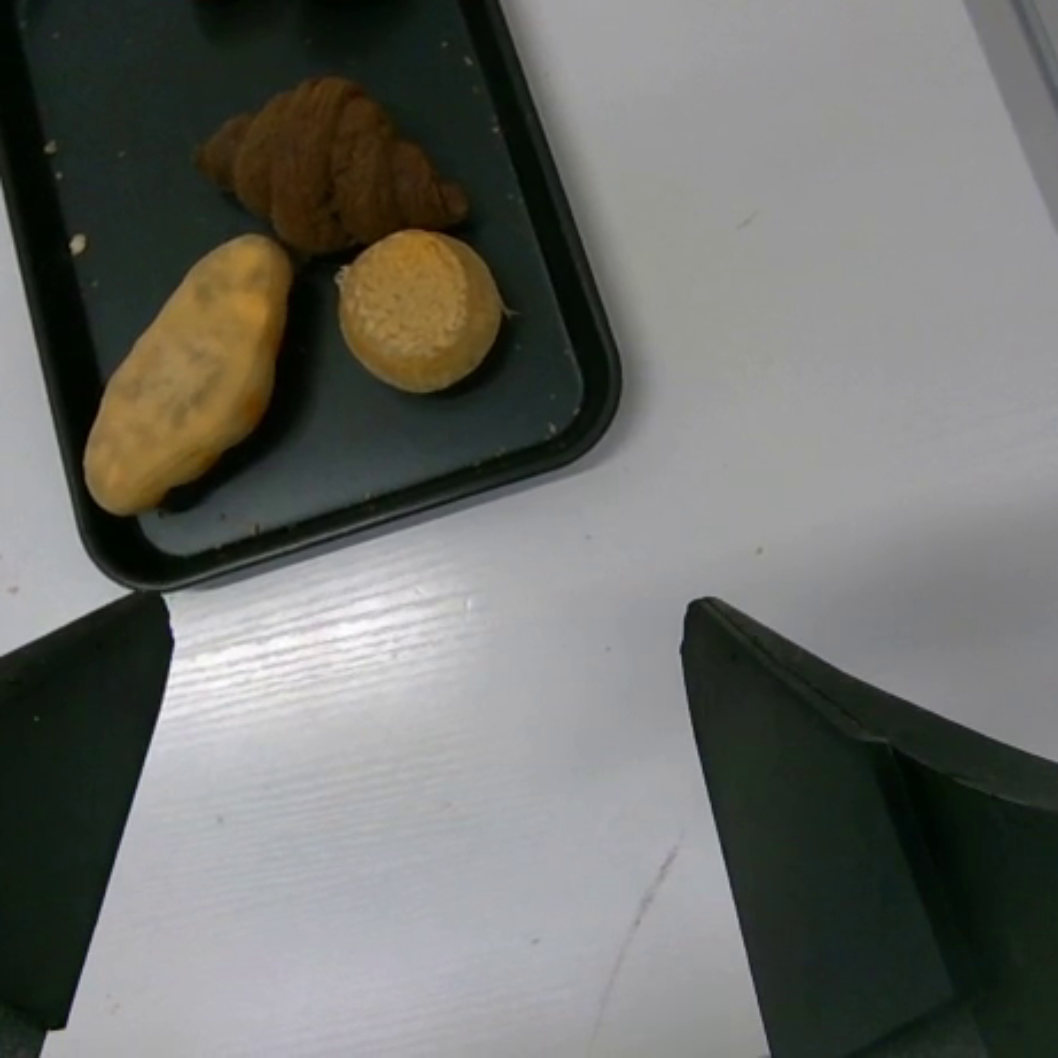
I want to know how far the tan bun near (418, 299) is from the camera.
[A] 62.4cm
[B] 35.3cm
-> [B]
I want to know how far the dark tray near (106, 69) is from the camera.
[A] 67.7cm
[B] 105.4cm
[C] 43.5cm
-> [C]
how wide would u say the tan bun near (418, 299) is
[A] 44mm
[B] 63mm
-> [B]
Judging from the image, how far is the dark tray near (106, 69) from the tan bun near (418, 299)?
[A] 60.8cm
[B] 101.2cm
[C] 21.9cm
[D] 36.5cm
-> [C]
